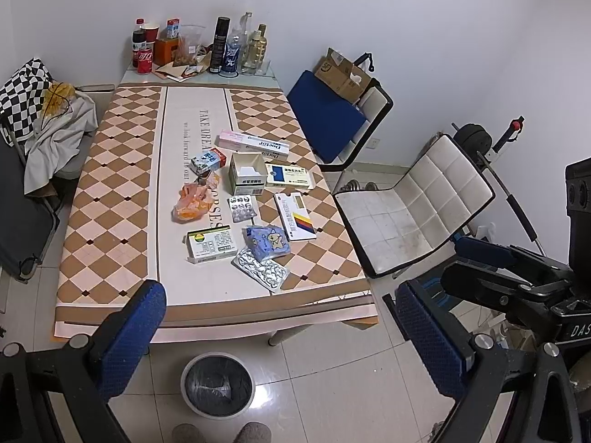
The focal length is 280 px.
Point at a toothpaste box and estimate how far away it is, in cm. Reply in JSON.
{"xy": [240, 142], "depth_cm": 79.3}
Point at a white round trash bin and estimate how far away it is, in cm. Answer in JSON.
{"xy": [217, 385], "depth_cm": 86.2}
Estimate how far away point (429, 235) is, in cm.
118.2
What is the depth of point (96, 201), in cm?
55.5
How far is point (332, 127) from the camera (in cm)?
129.7
